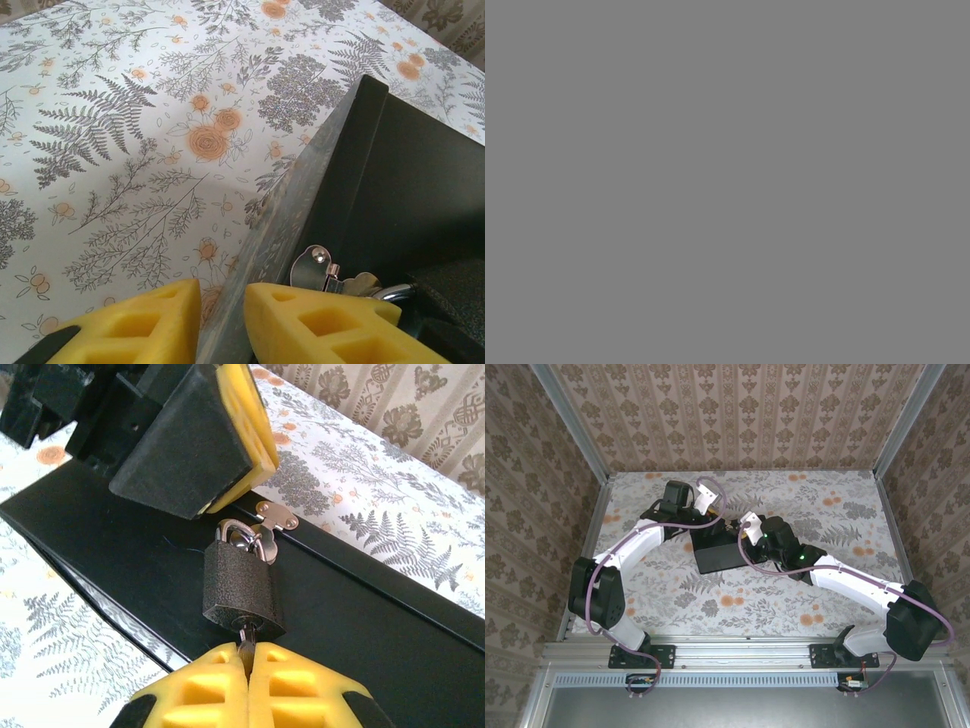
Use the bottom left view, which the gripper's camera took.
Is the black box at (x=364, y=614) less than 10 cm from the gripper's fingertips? yes
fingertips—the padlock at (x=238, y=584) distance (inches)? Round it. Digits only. 1
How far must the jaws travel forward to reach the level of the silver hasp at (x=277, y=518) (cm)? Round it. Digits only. 6
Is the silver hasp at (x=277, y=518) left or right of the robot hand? right
